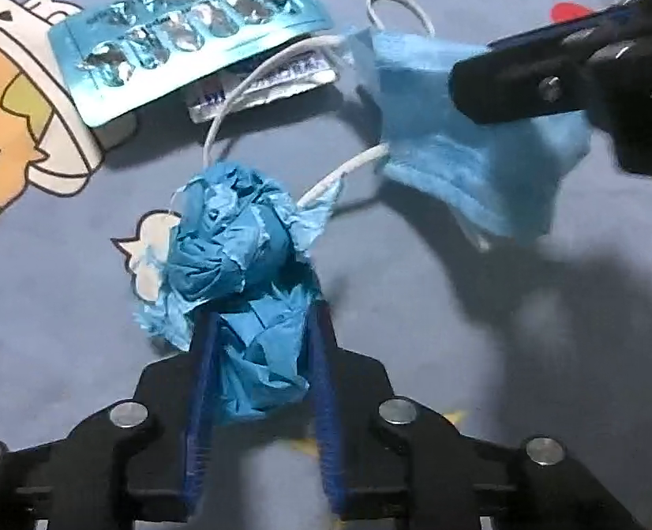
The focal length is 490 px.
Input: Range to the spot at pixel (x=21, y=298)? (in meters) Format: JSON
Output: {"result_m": 0.131}
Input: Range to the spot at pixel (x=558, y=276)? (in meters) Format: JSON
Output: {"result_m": 0.174}
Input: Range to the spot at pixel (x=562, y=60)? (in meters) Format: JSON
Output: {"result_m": 0.084}
